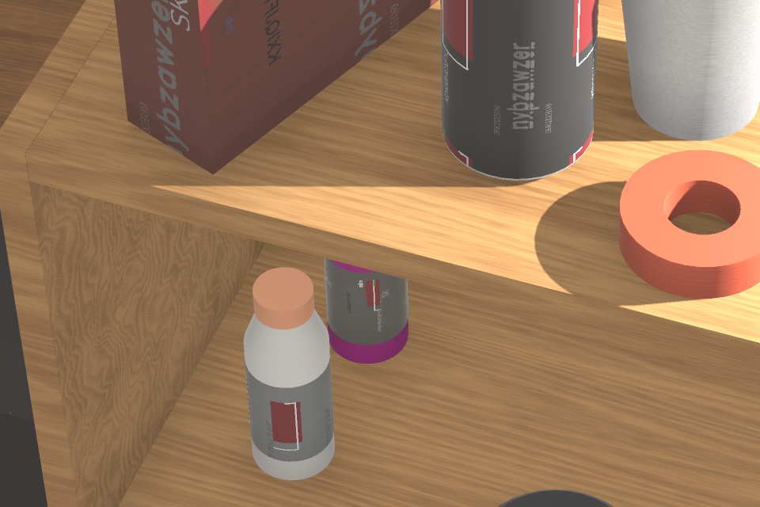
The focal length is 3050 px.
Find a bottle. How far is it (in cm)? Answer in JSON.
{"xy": [288, 378], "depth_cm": 151.2}
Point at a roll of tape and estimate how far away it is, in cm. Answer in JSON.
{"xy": [682, 250], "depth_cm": 125.2}
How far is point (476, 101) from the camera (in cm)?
127.8
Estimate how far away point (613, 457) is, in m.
1.575
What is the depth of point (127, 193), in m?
1.321
